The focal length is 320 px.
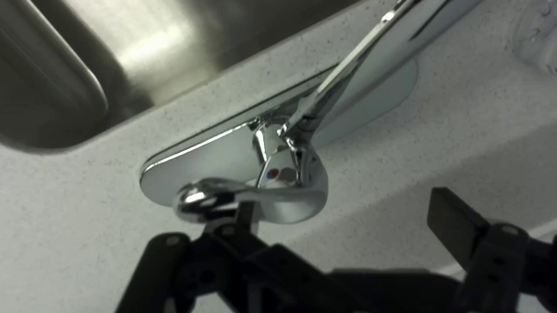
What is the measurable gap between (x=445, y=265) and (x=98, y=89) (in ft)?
1.28

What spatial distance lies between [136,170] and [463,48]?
297 mm

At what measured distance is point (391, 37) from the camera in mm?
139

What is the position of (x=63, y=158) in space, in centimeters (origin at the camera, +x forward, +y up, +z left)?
(25.4, -0.1, 17.2)

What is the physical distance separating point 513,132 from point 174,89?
0.36 metres

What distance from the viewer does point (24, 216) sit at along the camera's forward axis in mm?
277

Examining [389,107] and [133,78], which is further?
[133,78]

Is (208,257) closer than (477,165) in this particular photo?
Yes

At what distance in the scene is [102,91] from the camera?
35.4 cm

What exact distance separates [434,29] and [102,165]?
0.26 meters

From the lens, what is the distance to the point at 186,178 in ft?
0.91

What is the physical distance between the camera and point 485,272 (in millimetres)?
87

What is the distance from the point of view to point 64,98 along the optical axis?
1.106ft

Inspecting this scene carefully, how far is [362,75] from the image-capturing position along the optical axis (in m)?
0.16

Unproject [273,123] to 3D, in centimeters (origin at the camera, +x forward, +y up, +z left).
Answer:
(25.0, 2.7, 0.5)

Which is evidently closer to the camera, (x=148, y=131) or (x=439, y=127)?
(x=148, y=131)

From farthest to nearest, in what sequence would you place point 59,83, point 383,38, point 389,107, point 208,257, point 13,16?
point 59,83, point 13,16, point 389,107, point 383,38, point 208,257

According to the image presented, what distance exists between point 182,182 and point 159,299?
205 mm

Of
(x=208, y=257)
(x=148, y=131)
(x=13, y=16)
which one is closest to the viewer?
(x=208, y=257)

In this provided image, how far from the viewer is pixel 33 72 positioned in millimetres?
319

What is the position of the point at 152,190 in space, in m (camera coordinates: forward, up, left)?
(0.279, -0.029, 0.111)

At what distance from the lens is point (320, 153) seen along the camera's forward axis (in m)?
0.30

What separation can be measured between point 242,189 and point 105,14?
29.5cm
